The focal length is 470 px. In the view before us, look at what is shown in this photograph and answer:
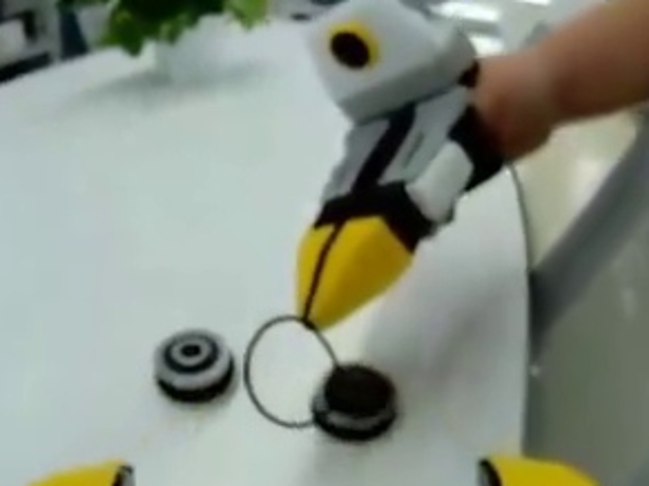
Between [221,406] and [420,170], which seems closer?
[420,170]

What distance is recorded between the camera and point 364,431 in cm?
21.1

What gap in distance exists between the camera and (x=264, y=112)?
0.656 m

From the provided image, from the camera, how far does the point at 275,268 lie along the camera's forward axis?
0.338 meters

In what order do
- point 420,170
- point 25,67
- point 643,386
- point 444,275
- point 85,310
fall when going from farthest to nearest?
point 25,67, point 444,275, point 85,310, point 643,386, point 420,170

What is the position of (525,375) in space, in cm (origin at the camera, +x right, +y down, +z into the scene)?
(12.0, 7.8, 25.6)

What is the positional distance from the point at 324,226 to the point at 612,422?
0.667 feet

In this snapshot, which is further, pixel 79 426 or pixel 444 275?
pixel 444 275

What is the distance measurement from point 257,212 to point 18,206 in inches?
9.99

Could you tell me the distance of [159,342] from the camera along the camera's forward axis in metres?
0.270

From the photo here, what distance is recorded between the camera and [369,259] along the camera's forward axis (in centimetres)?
18.7

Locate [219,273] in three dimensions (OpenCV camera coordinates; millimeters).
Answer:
(-74, 21, 332)

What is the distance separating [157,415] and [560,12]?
204.76 inches

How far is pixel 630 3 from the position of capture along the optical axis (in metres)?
0.227

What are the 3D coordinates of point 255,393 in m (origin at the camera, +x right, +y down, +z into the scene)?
(-0.036, 0.080, 0.242)

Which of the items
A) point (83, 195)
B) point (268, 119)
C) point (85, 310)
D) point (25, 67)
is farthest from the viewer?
point (25, 67)

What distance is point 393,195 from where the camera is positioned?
195 mm

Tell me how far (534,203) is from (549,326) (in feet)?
0.569

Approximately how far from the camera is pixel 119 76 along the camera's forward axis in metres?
0.913

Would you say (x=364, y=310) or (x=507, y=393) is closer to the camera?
(x=507, y=393)

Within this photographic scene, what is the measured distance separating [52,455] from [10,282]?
176 millimetres

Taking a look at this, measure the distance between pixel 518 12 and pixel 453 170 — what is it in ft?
16.501

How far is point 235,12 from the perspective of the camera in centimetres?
77.2
